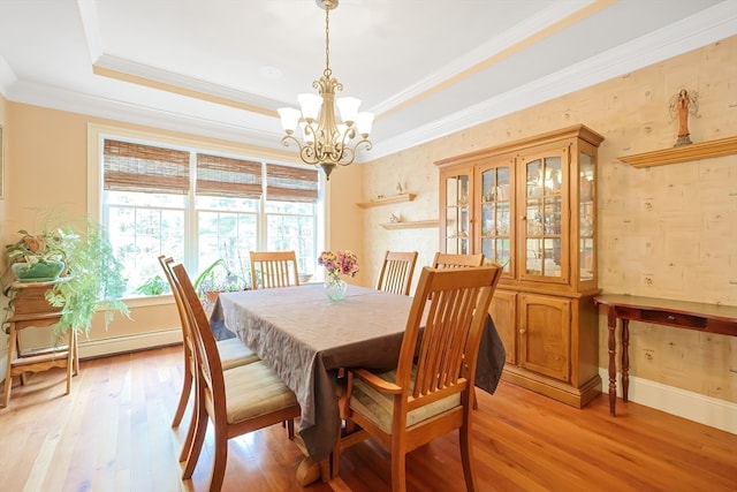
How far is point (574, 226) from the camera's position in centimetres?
237

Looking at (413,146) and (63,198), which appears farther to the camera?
(413,146)

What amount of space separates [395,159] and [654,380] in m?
3.50

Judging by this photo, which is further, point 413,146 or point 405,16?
point 413,146

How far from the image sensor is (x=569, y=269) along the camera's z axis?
2.37m

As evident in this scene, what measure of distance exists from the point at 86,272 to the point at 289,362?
245 centimetres

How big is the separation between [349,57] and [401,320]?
2.23 meters

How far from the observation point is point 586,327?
2416 mm

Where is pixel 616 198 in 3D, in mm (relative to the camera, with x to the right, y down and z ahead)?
(1899, -361, 2459)

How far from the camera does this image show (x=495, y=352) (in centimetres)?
176

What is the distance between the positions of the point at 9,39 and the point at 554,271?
14.0ft

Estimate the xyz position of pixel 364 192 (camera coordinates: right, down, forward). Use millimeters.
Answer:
(-64, -838, 5082)

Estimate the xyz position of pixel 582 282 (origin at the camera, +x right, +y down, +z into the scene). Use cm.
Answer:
(160, 28, 240)

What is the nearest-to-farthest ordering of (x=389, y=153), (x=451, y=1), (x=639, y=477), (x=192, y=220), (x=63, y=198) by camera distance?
(x=639, y=477) < (x=451, y=1) < (x=63, y=198) < (x=192, y=220) < (x=389, y=153)

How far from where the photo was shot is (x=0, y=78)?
259 centimetres

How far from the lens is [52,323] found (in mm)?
2518

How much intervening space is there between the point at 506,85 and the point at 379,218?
2412mm

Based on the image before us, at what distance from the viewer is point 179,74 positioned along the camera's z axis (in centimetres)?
295

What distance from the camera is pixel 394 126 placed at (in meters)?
3.96

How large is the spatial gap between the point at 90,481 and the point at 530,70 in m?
3.91

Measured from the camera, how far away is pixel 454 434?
199cm

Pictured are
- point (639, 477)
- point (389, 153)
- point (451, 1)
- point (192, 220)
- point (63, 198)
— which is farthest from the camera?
point (389, 153)
